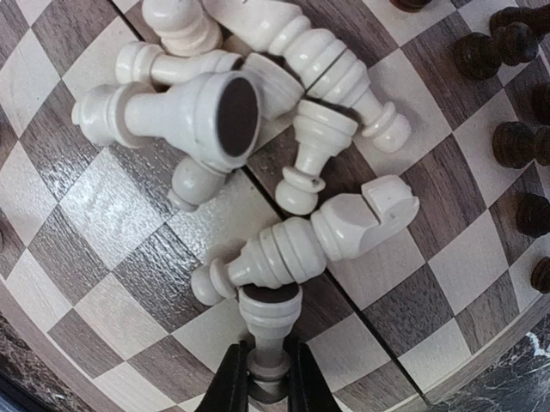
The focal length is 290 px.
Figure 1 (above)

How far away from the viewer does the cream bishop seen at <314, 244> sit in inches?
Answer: 2.8
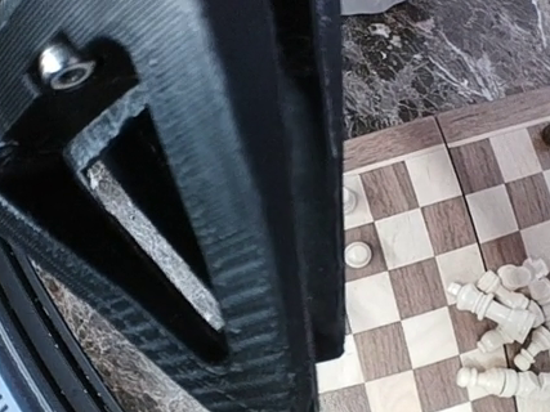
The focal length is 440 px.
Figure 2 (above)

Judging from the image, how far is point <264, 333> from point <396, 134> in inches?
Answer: 9.1
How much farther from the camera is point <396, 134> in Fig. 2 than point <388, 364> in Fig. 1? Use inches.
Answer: 6.7
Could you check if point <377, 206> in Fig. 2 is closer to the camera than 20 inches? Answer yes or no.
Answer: Yes
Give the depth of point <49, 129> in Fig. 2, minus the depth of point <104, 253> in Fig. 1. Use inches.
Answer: -1.1
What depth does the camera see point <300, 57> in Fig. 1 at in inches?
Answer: 2.4
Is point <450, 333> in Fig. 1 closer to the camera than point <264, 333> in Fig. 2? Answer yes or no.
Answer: No
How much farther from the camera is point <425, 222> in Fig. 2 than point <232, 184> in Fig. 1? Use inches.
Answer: 6.8
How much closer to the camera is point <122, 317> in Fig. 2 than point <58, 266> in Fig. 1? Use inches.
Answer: 0.9
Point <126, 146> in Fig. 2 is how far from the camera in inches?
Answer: 3.4
